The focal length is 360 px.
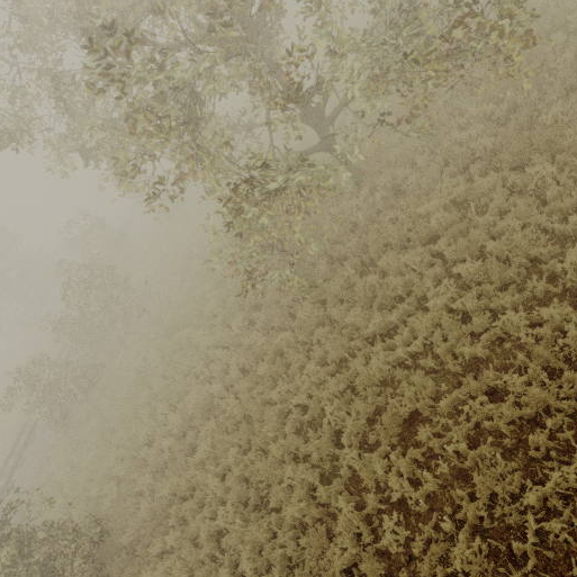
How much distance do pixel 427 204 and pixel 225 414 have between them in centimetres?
732

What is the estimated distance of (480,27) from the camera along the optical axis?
612 cm

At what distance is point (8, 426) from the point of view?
2207 centimetres

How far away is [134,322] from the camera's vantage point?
18.2 metres

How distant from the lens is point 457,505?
16.7 feet

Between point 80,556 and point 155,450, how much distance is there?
10.2ft

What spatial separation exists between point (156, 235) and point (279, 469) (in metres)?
20.1

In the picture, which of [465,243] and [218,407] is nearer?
[465,243]

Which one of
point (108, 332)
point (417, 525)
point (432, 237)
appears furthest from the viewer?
point (108, 332)

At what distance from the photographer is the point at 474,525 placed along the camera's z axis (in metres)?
4.79

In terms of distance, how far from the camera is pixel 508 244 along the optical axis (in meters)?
6.80

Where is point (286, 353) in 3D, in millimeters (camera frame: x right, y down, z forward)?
(-35, 1803, 9693)

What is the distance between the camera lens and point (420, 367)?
6843mm

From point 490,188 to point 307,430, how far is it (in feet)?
22.6

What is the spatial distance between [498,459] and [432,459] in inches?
44.7

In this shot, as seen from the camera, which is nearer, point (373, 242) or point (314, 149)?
point (373, 242)

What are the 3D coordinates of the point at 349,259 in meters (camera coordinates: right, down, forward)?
(1.72, -0.78, 10.04)

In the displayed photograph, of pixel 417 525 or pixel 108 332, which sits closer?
pixel 417 525

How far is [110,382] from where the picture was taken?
51.9 ft

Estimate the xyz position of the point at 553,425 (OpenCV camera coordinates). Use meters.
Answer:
(3.83, 1.98, 4.80)

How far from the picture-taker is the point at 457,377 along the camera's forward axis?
6225 millimetres

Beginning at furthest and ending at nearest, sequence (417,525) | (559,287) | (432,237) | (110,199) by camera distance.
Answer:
1. (110,199)
2. (432,237)
3. (559,287)
4. (417,525)

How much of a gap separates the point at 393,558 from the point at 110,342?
17915 millimetres
